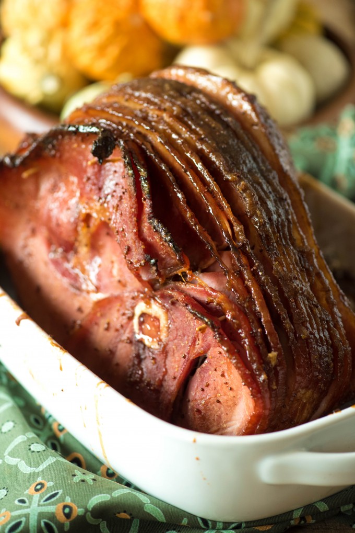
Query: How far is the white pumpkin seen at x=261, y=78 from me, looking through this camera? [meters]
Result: 0.571 m.
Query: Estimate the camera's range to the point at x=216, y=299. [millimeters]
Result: 348 mm.
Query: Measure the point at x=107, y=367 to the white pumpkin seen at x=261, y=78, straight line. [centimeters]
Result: 27.0 cm.
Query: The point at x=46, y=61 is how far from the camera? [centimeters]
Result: 56.2 cm.
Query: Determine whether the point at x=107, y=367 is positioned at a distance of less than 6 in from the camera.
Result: No.
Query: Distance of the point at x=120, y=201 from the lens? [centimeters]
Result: 36.6 cm.
